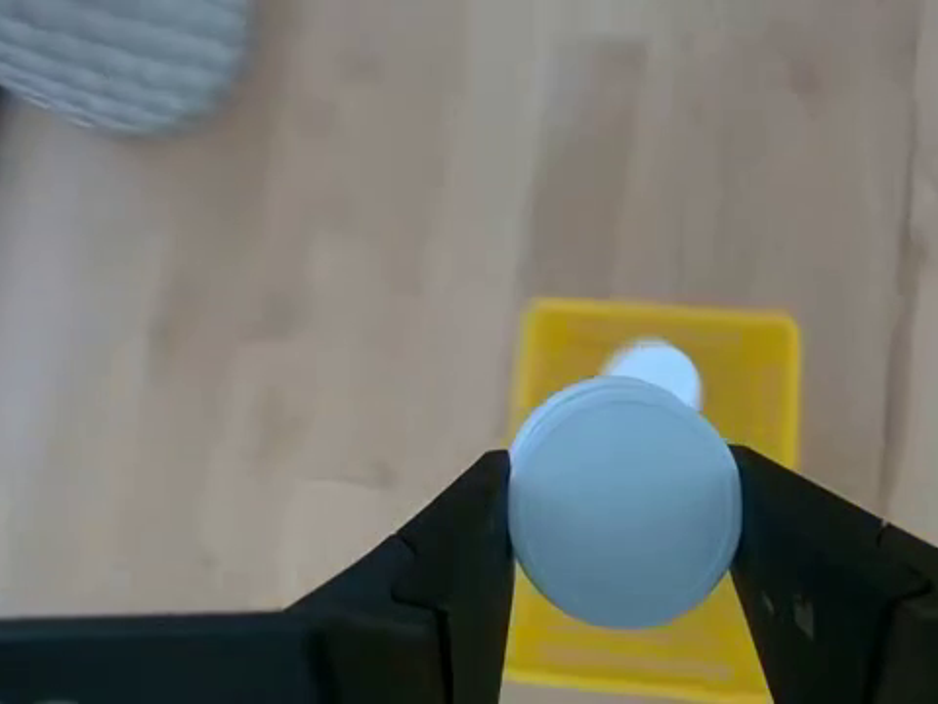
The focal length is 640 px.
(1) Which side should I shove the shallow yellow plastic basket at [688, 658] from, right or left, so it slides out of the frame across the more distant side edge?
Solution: right
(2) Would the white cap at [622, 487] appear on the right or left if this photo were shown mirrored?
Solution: left
